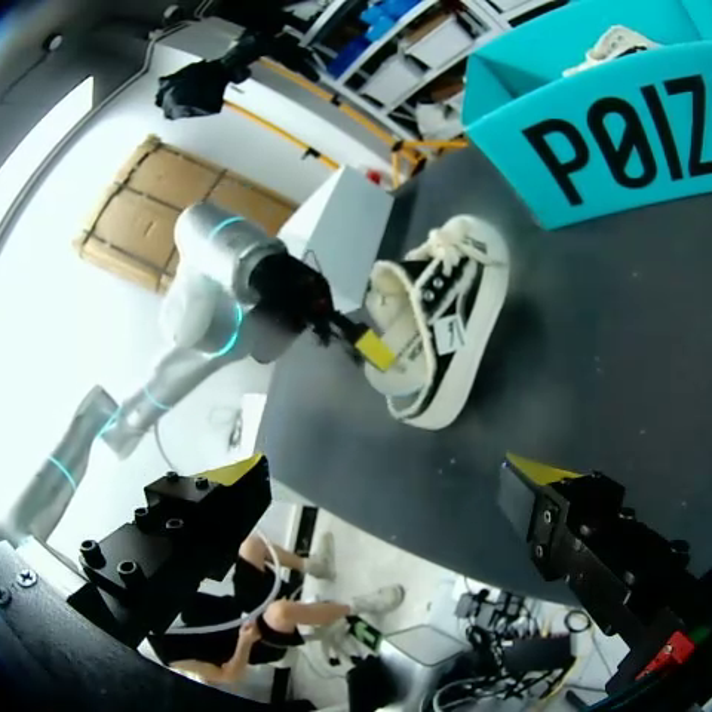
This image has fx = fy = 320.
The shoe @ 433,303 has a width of 13.7 cm.
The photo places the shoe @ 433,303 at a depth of 29.0 cm.
